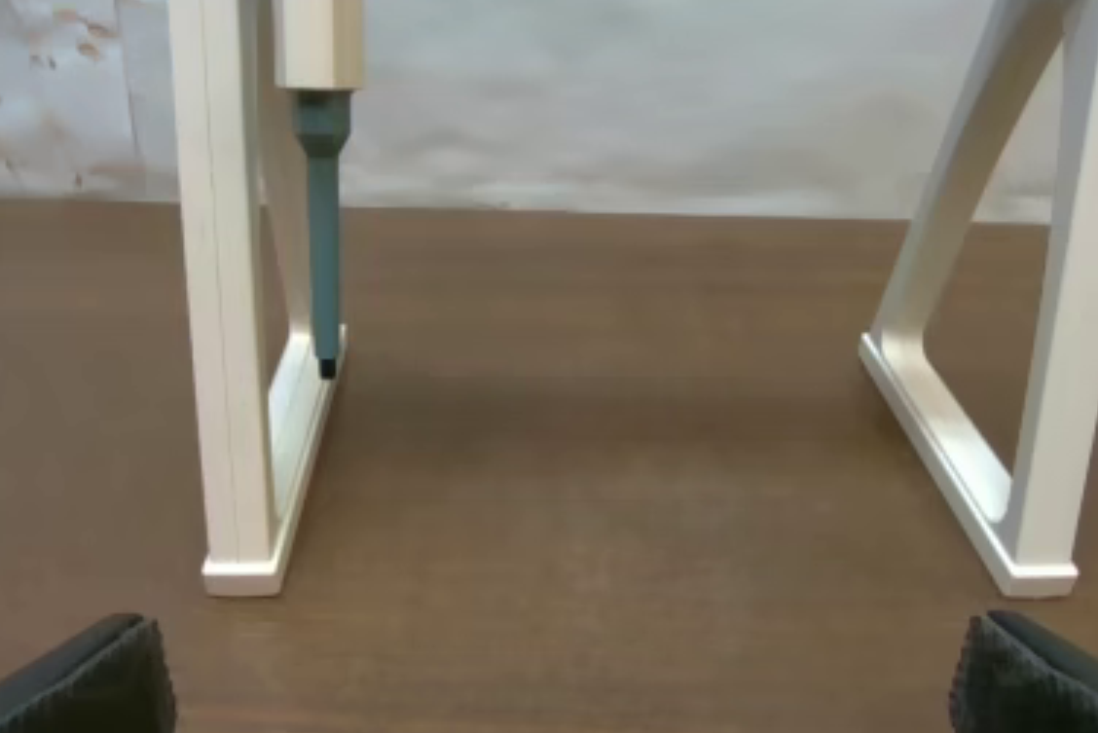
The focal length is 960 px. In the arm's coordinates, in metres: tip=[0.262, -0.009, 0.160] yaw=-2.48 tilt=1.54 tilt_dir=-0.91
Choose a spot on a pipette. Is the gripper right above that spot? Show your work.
Pipette: pixel (322, 200)
Spot straight below the gripper: below the picture
Gap right in the picture ≈ -0.103 m
Gap up in the picture ≈ 0.304 m
Picture right, in the arm's axes = (cos(yaw), sin(yaw)) = (cos(-2.48), sin(-2.48)) = (-0.789, -0.614)
Picture up, in the arm's axes = (-sin(yaw), cos(yaw)) = (0.614, -0.789)
Move = gap right · picture right + gap up · picture up = -0.103 · (-0.789, -0.614) + 0.304 · (0.614, -0.789) = (0.268, -0.177) m
Goal = tip + move = (0.262, -0.009) + (0.268, -0.177) = (0.530, -0.186) m
Length of the move = √(0.268² + (-0.177)²) = 0.321 m
Lined up (within 0.02 m)? 0.321 ≥ 0.02, so no
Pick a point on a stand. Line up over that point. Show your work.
Stand: pixel (1081, 238)
Spot straight below the gripper: below the picture
Gap right in the picture ≈ 0.156 m
Gap up in the picture ≈ 0.198 m
Picture right, in the arm's axes = (cos(yaw), sin(yaw)) = (cos(-2.48), sin(-2.48)) = (-0.789, -0.614)
Picture up, in the arm's axes = (-sin(yaw), cos(yaw)) = (0.614, -0.789)
Move = gap right · picture right + gap up · picture up = 0.156 · (-0.789, -0.614) + 0.198 · (0.614, -0.789) = (-0.002, -0.252) m
Goal = tip + move = (0.262, -0.009) + (-0.002, -0.252) = (0.260, -0.261) m
Length of the move = √((-0.002)² + (-0.252)²) = 0.252 m
Lined up already (within 0.02 m)? 0.252 ≥ 0.02, so no
